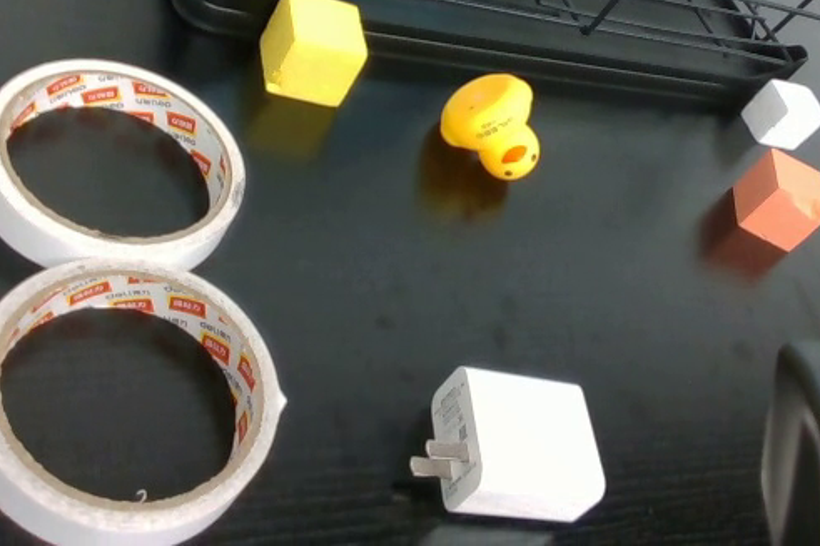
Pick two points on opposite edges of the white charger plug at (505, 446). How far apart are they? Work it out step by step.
Actual size ≈ 6.0 cm
Edge pixels: (433, 436), (600, 460)
Size in pixels = √((600 - 433)² + (460 - 436)²) = 169 px
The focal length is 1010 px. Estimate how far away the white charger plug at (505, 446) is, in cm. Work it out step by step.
Distance from the camera = focal length × actual size / size in pixels = 1010 × 6.0 / 169 = 35.9 cm
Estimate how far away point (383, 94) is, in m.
0.501
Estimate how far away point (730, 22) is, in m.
0.734
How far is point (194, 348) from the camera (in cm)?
35.0
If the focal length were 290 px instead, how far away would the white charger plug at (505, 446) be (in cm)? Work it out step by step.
Distance from the camera = focal length × actual size / size in pixels = 290 × 6.0 / 169 = 10.3 cm
